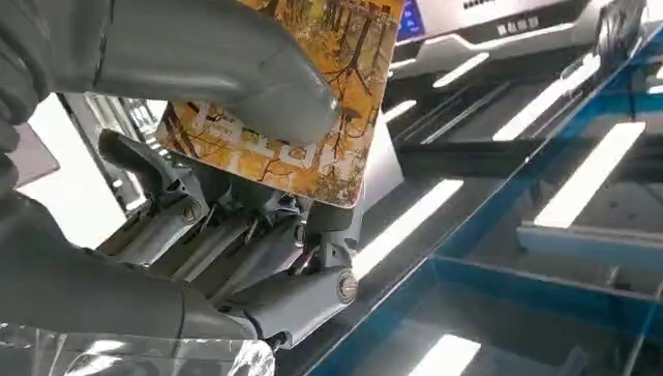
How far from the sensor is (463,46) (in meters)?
7.681

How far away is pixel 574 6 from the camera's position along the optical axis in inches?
247.49

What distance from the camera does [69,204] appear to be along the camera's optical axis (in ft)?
9.452

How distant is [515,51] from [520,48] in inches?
3.73

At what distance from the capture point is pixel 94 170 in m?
2.993

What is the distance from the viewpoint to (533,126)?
4.247m

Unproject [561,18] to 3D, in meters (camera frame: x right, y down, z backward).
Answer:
(3.331, -2.467, -6.486)

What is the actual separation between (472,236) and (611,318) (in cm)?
97.9

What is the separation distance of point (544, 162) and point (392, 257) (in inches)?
55.50

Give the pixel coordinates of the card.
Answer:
(358, 48)

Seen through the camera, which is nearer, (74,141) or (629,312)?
(629,312)

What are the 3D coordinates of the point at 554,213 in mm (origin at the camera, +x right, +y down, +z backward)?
(1305, 151, -2626)

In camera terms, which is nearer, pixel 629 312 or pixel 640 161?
pixel 629 312

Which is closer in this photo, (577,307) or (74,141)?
(577,307)

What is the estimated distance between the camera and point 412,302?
8.001 ft

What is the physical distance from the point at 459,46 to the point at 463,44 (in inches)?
2.94

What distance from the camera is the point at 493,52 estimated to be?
738.5 cm

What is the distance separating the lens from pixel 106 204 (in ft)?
9.983
